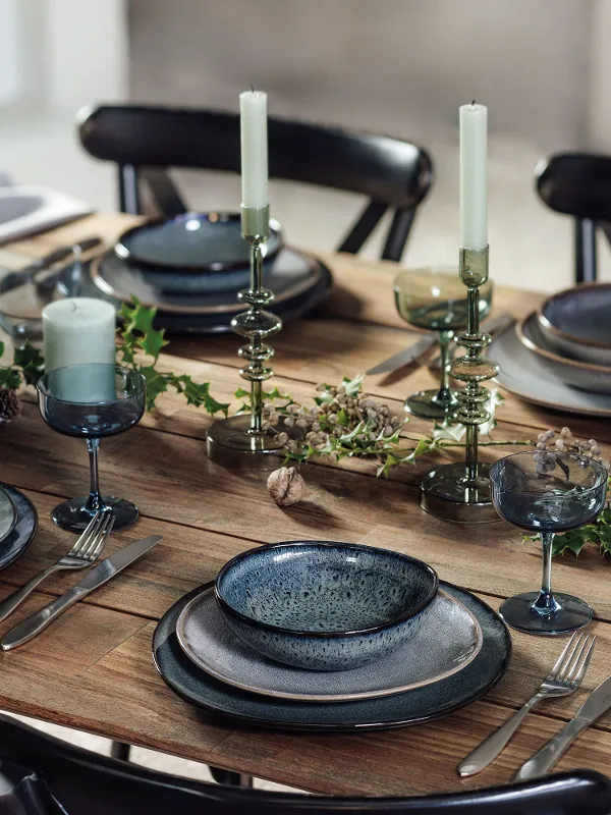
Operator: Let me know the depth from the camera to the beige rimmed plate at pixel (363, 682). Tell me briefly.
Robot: Maybe 4.7 feet.
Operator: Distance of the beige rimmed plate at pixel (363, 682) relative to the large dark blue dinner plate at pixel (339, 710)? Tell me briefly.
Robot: roughly 0.1 feet
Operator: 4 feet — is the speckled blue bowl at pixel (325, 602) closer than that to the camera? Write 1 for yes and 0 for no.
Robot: 0
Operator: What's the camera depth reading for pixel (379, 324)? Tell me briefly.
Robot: Maybe 7.2 feet.
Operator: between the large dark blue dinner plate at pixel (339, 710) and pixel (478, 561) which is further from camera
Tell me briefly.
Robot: Pixel (478, 561) is more distant.
